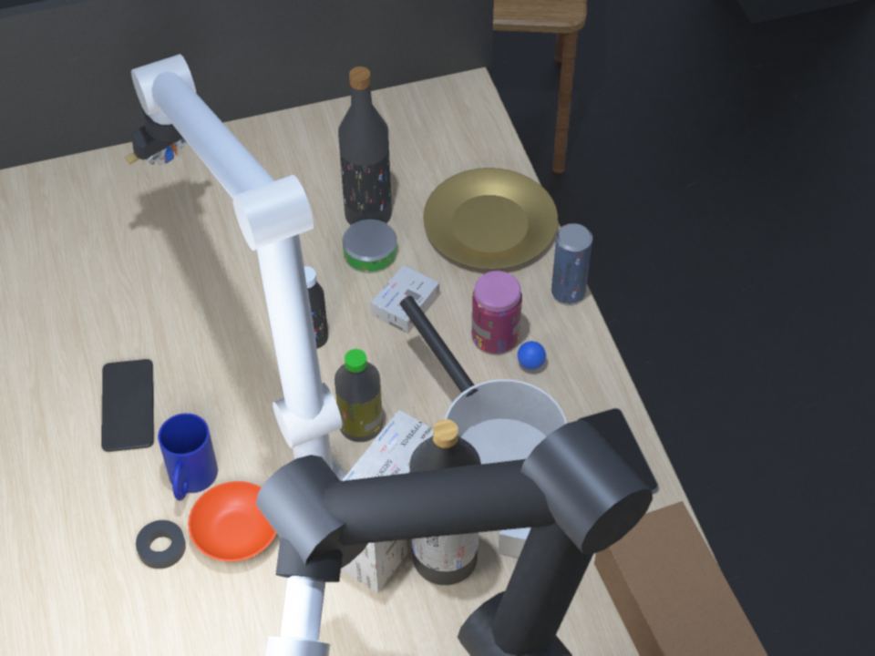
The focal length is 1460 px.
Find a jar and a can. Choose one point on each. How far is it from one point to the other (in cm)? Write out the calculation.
Jar: pixel (496, 312), depth: about 210.0 cm
Can: pixel (369, 245), depth: about 226.1 cm
Gap across the image: about 21.6 cm
Depth gap = 226.1 - 210.0 = 16.1 cm
Distance = sqrt(gap across the image^2 + depth gap^2) = sqrt(21.6^2 + 16.1^2) = 26.9 cm
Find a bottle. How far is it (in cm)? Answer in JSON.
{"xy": [358, 397], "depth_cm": 199.6}
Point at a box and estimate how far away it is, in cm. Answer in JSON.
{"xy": [400, 289], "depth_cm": 221.3}
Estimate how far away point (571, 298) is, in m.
2.218
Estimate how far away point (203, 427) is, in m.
2.007
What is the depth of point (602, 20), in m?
3.766
